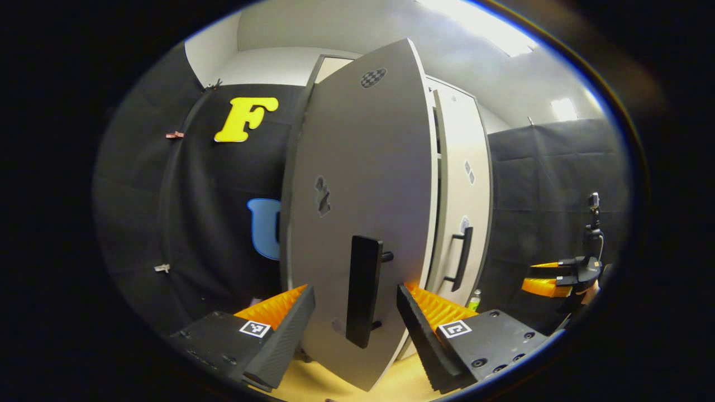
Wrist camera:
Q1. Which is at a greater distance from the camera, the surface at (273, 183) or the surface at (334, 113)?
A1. surface at (273, 183)

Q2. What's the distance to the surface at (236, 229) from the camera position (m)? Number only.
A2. 0.735

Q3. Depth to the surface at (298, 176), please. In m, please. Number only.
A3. 0.342

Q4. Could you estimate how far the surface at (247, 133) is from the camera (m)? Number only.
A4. 0.756

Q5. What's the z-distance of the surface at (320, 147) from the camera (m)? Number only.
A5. 0.290

